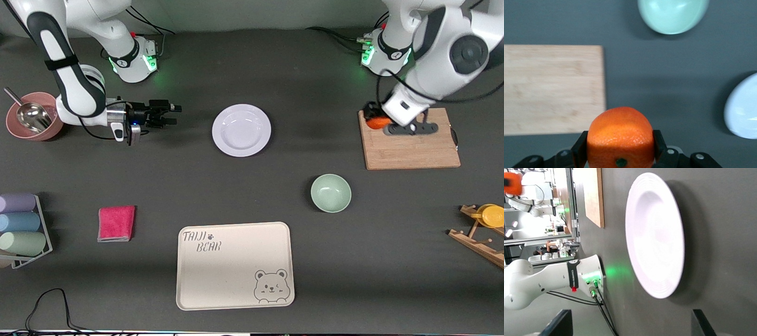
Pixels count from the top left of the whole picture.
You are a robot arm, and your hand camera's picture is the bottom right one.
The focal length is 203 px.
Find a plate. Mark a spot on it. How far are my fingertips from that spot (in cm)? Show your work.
Where the fingertips would meet: at (627, 318), depth ≈ 16.4 cm
Plate: at (655, 237), depth ≈ 38.3 cm
Forward = object depth - fingertip depth = 38.3 - 16.4 = 21.9 cm
Right of the fingertips ≈ 3.9 cm
Down from the fingertips ≈ -7.5 cm
Total distance = √(forward² + right² + down²) = √(21.9² + 3.9² + (-7.5)²) = 23.5 cm
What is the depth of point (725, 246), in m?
0.24
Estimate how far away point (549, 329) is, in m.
0.12
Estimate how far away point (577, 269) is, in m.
0.88
